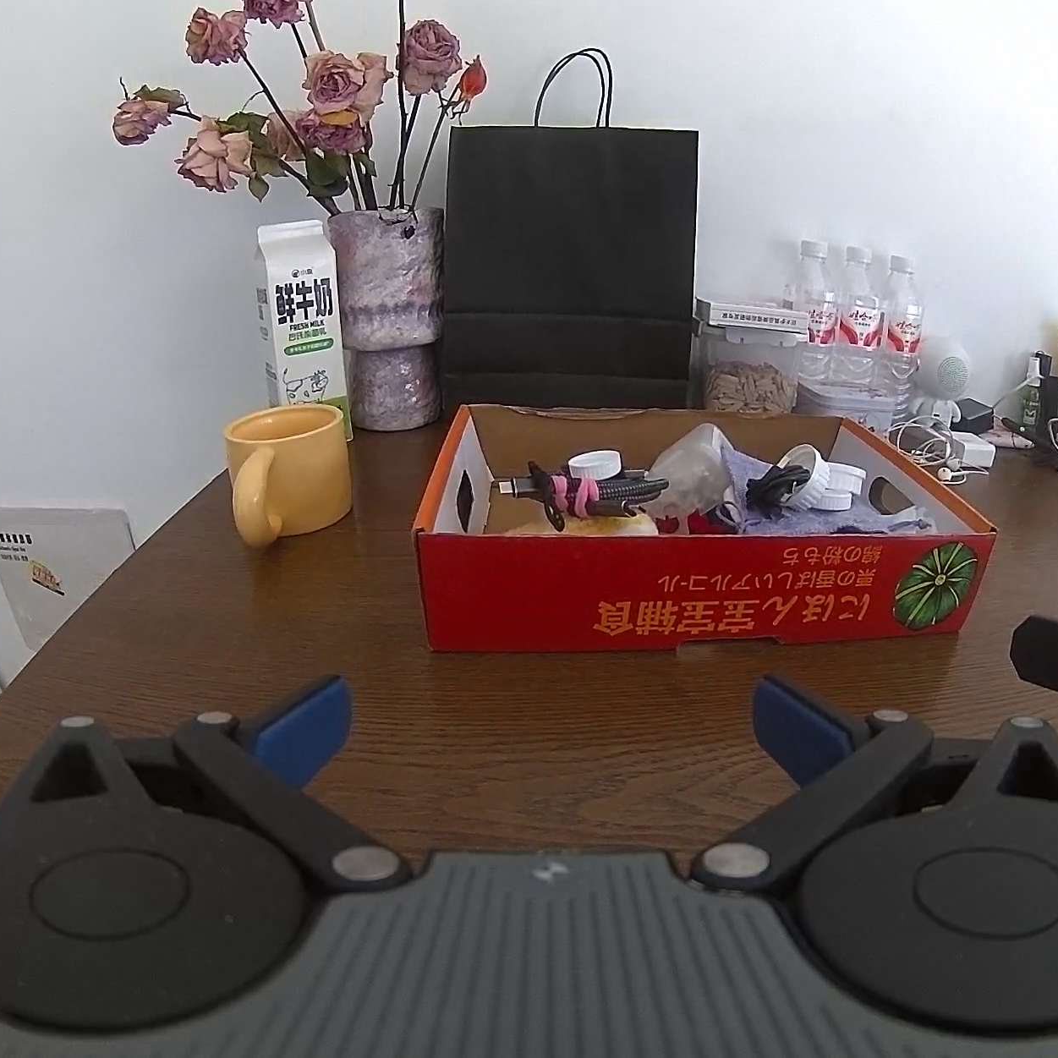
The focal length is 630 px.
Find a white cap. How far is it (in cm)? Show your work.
Location: (596, 464)
Opposite edges: (567, 465), (622, 465)
Apparent size = 622 - 567 = 55 px
Actual size ≈ 3.0 cm
Depth = focal length · actual size / apparent size = 630 · 3.0 / 55 = 34.4 cm
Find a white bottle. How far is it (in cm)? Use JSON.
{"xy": [859, 308], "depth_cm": 65.8}
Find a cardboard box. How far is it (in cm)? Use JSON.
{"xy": [493, 590], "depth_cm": 30.5}
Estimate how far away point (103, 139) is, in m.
0.592
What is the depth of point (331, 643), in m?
0.331
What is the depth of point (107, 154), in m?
0.603
